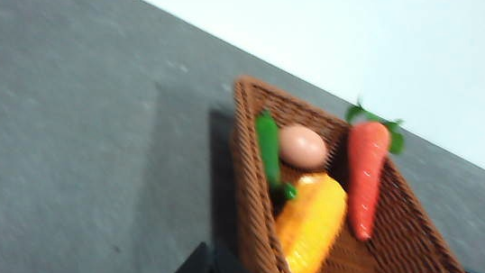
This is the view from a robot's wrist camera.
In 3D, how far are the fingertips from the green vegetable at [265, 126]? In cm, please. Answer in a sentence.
The Euclidean distance from the gripper fingertips to the green vegetable at [265, 126] is 29.8 centimetres.
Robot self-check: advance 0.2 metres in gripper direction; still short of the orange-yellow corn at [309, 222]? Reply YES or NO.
NO
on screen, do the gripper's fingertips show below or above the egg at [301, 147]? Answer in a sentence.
The gripper's fingertips appear below the egg at [301, 147] in the 2D image.
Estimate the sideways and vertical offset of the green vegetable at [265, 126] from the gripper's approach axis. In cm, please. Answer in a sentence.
In the gripper frame, pointing the fingers straight at the green vegetable at [265, 126] calls for a shift of 5.3 centimetres to the right and 4.6 centimetres down.
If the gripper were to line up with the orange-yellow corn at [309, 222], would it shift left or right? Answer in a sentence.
Relative to the end effector, the orange-yellow corn at [309, 222] falls on the right.
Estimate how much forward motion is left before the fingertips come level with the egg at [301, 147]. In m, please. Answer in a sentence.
Measured along the approach axis, the fingertips are short of the egg at [301, 147] by 0.308 metres.
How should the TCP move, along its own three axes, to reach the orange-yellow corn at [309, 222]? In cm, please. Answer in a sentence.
In the gripper frame, the offset from the fingertips to the orange-yellow corn at [309, 222] is 6.9 centimetres to the right, 7.7 centimetres down and 15.3 centimetres forward.
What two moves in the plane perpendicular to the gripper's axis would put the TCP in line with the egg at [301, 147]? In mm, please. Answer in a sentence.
The alignment correction needed for the egg at [301, 147] in the gripper's own frame is 95 millimetres to the right and 75 millimetres down.
